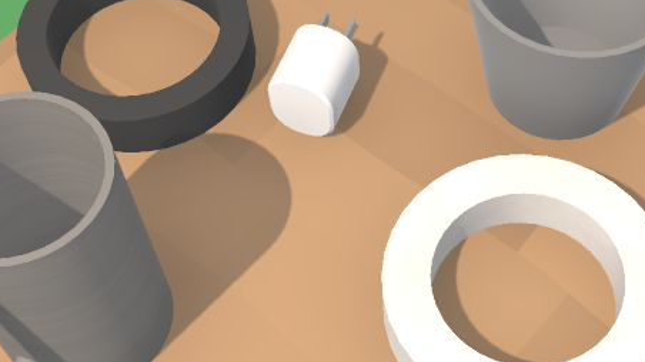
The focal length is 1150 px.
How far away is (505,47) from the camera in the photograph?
0.448 metres

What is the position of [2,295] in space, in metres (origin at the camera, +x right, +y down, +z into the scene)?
(-0.103, 0.037, 0.381)

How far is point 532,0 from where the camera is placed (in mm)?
518

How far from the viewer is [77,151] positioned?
42.1 centimetres

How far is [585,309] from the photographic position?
1.500ft

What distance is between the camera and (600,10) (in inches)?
20.24

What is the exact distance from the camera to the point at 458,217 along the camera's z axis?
0.458m

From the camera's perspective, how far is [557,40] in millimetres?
526

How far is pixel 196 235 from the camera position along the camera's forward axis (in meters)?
0.488

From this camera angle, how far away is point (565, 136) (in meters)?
0.498
